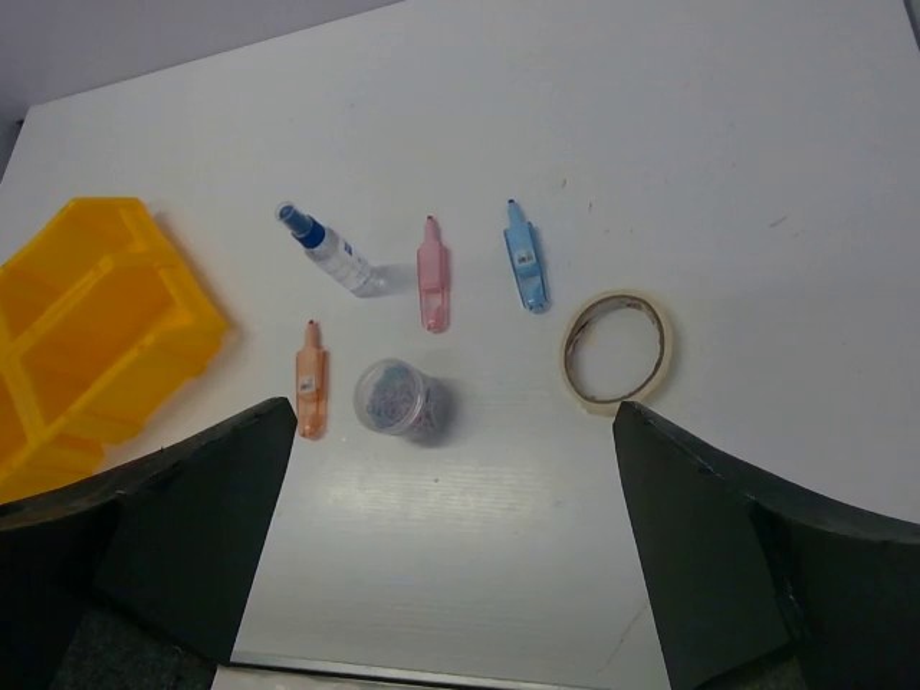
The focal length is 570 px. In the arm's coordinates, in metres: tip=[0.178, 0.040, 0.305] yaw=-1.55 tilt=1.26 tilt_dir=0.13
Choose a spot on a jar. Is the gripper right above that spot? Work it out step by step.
Jar: pixel (397, 398)
Where the gripper would land: (597, 508)
Gap right in the picture ≈ -0.143 m
Gap up in the picture ≈ 0.082 m
Picture right, in the arm's axes = (cos(yaw), sin(yaw)) = (cos(-1.55), sin(-1.55)) = (0.021, -1.000)
Picture up, in the arm's axes = (-sin(yaw), cos(yaw)) = (1.000, 0.021)
Move = gap right × picture right + gap up × picture up = -0.143 × (0.021, -1.000) + 0.082 × (1.000, 0.021) = (0.079, 0.145) m
New position = tip + move = (0.178, 0.040) + (0.079, 0.145) = (0.257, 0.185) m
Distance to move = √(0.079² + 0.145²) = 0.165 m
Lined up (within 0.02 m)? 0.165 ≥ 0.02, so no
